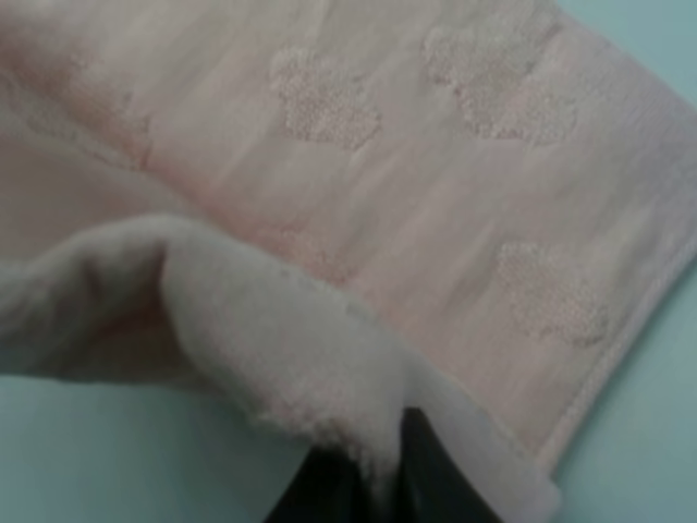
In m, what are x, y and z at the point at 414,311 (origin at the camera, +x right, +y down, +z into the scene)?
(0.019, 0.015, 0.202)

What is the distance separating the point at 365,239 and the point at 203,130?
0.06m

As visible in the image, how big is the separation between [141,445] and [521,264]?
12.4 cm

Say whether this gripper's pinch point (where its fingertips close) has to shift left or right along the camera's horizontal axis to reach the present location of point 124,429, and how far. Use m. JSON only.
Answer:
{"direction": "left", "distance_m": 0.066}

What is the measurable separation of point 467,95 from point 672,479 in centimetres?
13.3

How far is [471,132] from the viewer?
21.1cm

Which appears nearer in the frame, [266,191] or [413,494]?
[413,494]

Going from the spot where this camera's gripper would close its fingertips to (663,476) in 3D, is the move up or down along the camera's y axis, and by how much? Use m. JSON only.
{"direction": "down", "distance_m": 0.034}

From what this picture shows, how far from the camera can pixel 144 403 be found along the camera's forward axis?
0.19 meters

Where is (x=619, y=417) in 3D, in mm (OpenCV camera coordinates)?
(80, 46, 201)

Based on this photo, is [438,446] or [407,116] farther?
[407,116]

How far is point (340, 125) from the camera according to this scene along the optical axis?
0.683ft

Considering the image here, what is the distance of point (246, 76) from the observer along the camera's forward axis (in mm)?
208

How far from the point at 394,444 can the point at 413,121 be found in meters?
0.13

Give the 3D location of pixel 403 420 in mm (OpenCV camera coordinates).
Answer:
(9, 26, 111)

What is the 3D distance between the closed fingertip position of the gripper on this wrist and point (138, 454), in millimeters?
93

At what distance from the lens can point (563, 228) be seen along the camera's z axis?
0.687 feet

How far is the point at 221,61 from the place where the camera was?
0.21 m

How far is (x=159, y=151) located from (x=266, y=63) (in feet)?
0.14

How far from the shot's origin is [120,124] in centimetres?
20.6

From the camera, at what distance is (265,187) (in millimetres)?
204

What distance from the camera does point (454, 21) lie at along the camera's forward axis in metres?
0.22

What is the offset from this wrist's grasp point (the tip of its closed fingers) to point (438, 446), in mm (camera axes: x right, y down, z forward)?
(11, -2, -19)

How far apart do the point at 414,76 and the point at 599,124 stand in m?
0.06

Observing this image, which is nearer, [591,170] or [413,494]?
[413,494]
